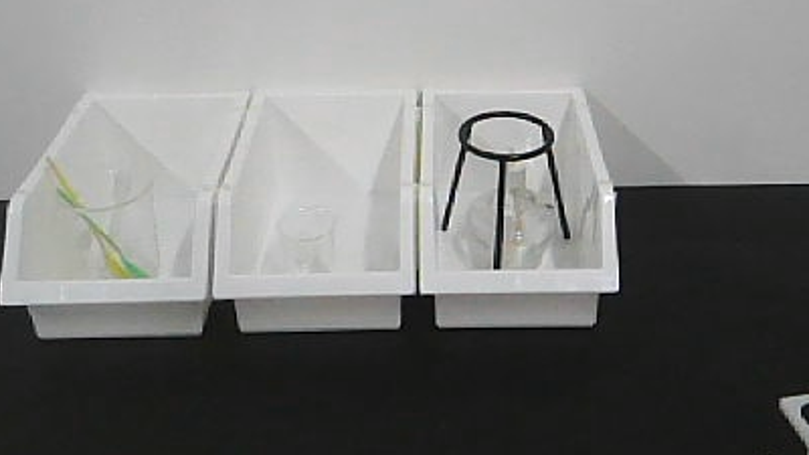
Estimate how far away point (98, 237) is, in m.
0.848
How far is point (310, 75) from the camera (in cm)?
94.0
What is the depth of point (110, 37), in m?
0.920
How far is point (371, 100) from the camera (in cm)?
94.4
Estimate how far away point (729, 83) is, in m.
0.952
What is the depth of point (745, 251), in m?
0.903
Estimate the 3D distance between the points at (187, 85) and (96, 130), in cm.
9.2
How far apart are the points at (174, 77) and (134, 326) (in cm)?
24.6
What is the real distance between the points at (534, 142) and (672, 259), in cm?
16.8
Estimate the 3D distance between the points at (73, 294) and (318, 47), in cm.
30.4
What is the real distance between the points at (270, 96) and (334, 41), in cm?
8.2
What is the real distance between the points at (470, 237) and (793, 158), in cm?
34.2
